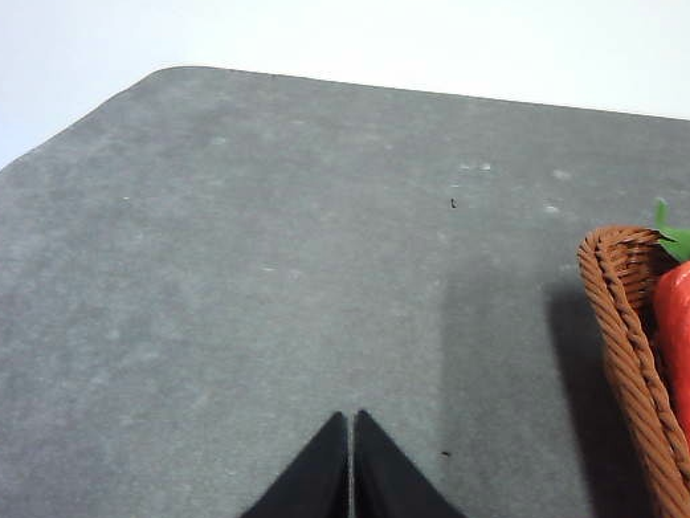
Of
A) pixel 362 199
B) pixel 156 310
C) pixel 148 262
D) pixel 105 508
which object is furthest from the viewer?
pixel 362 199

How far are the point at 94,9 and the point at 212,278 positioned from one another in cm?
52.3

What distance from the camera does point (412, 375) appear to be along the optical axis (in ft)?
1.020

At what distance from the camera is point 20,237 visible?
40.0 centimetres

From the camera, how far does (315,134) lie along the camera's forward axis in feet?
1.952

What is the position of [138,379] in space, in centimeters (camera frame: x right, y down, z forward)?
(-10.2, 5.9, 29.8)

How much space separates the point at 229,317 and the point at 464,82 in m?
0.490

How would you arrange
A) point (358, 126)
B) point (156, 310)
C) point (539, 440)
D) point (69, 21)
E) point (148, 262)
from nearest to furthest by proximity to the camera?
point (539, 440)
point (156, 310)
point (148, 262)
point (358, 126)
point (69, 21)

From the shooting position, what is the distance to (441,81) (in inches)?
28.36

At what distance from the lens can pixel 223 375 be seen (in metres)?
0.303

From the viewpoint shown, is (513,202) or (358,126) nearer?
(513,202)

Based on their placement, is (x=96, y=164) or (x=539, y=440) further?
(x=96, y=164)

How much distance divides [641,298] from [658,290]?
0.077 feet

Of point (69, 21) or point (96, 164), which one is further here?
point (69, 21)

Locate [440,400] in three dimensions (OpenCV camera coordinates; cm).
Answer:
(4.8, 7.1, 29.7)

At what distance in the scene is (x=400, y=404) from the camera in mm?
293

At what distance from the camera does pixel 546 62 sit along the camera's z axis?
0.692 m

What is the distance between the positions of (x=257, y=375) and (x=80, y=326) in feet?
0.342

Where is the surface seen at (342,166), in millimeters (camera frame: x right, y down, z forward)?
(-2, -81, 532)

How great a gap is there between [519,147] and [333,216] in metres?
0.247

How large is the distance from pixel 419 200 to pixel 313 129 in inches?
6.98

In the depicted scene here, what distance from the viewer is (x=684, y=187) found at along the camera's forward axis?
536 millimetres

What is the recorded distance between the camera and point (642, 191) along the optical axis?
1.723 feet
